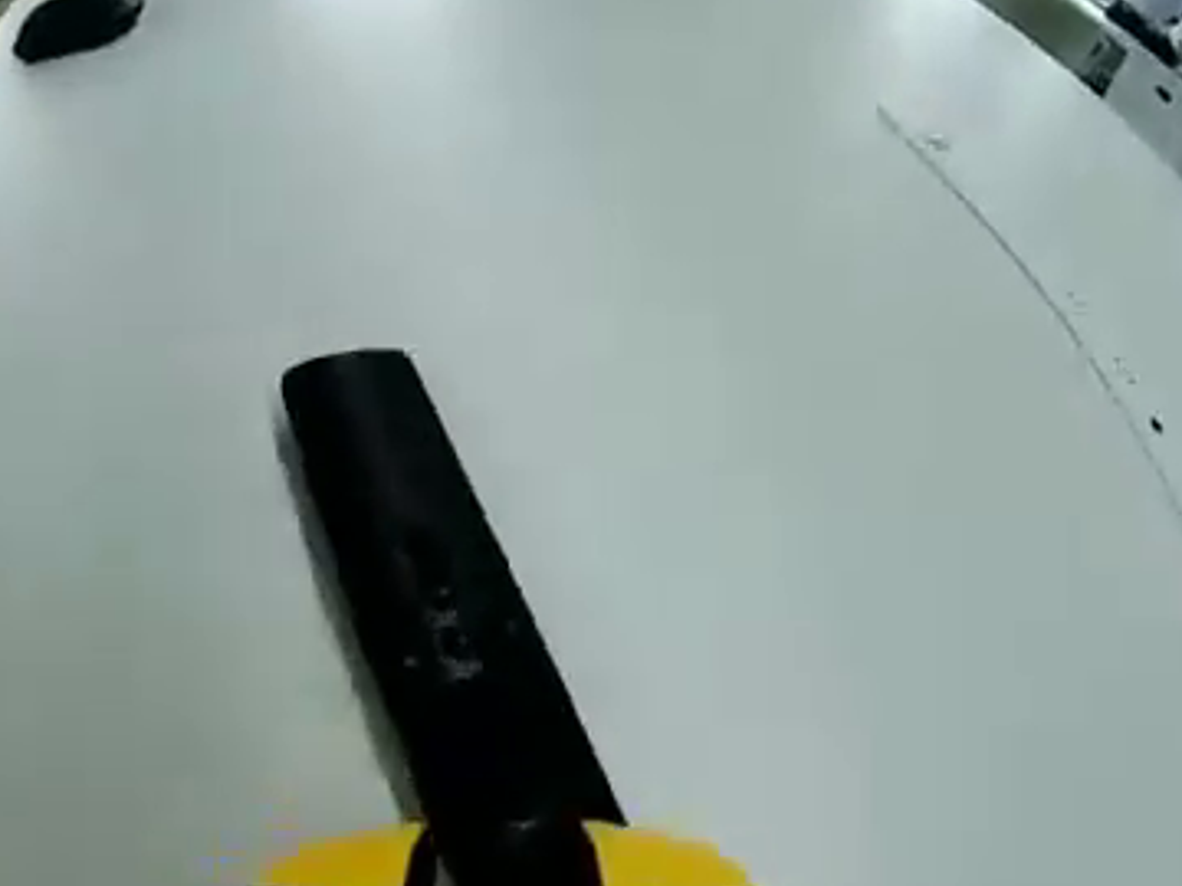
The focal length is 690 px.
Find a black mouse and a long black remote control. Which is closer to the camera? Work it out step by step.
Black mouse: pixel (83, 21), depth ≈ 30.3 cm
Long black remote control: pixel (503, 769), depth ≈ 12.0 cm
Depths: 12.0 < 30.3
Closer to the camera: long black remote control
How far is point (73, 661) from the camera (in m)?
0.15
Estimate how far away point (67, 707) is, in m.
0.14
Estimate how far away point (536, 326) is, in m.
0.20
